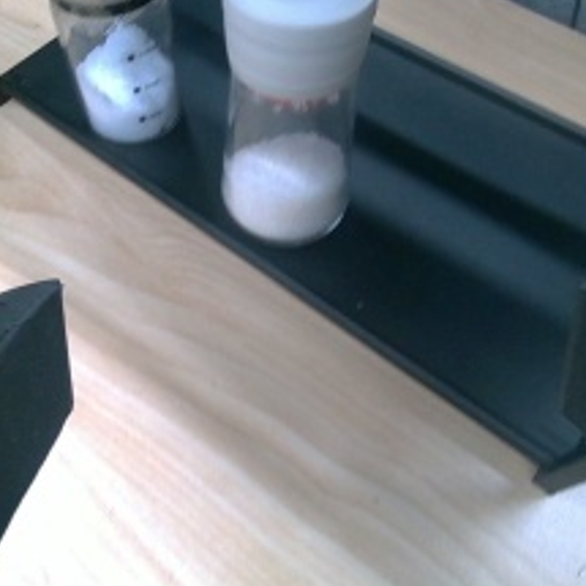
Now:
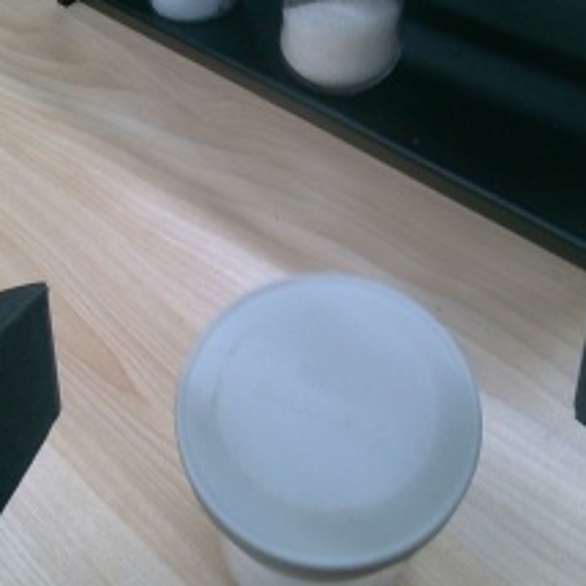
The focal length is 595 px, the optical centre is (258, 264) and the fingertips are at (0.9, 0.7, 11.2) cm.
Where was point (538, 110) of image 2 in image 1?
[482, 268]
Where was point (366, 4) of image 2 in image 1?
[311, 159]
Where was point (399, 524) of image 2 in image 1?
out of view
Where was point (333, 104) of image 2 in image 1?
[276, 259]
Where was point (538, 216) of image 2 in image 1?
[477, 402]
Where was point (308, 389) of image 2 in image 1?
out of view
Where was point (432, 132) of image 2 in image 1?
[376, 293]
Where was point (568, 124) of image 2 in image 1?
[511, 286]
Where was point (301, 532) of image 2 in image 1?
out of view
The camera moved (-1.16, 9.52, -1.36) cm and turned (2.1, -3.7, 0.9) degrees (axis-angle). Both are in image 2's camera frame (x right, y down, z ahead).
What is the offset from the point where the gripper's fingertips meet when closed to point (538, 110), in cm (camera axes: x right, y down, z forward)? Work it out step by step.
Same point in image 1: (482, 268)
Lens distortion: small
Without the rotation = (482, 268) rotated by (-2.1, 3.7, -0.9) degrees = (527, 286)
Parallax in y = 286 - 110 = 176 px
Pixels from centre = 286 - 264 = 22 px
Depth = (focal length * move down - pixels from centre * move ahead) / parallax = (595 * 9.52 - 22 * (-1.36)) / 176 = (5664.4 - (-29.92)) / 176 = 5694.32 / 176 = 32.4 cm
Right of the camera = (x - centre x) * depth / focal length = (538 - 258) * 32.4 / 595 = 15.2 cm
Down from the camera = (y - centre y) * depth / focal length = (110 - 264) * 32.4 / 595 = -8.4 cm
From the fingertips = (right, down, depth) - fingertips = (15.2, -8.4, 32.4) - (0.9, 0.7, 11.2) = (14.3, -9.1, 21.2) cm
If I closed now, would that point be between the fingertips? no
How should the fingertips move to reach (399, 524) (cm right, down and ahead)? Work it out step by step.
Same point in image 1: out of view, so can't triangulate
Depth: about 10.0 cm
Right of the camera = (x - centre x) * depth / focal length = (399 - 258) * 10.0 / 595 = 2.4 cm
Down from the camera = (y - centre y) * depth / focal length = (524 - 264) * 10.0 / 595 = 4.4 cm
From the fingertips = (right, down, depth) - fingertips = (2.4, 4.4, 10.0) - (0.9, 0.7, 11.2) = (1.5, 3.7, -1.2) cm
If I closed now, would that point be between the fingertips? no
